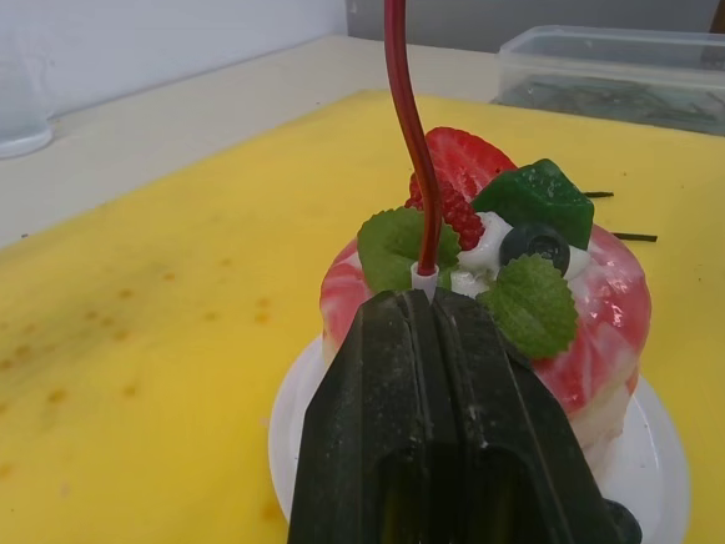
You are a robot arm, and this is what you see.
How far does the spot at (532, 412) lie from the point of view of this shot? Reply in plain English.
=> I'd estimate 6 cm.
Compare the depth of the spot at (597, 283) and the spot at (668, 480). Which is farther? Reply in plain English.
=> The more distant is the spot at (668, 480).
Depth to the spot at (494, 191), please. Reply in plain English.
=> That's 12 cm.
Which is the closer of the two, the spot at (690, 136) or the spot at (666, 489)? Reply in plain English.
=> Looks like the spot at (666, 489).
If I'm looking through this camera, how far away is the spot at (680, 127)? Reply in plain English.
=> 38 cm from the camera.
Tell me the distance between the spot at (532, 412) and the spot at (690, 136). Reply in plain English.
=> Estimated: 39 cm.
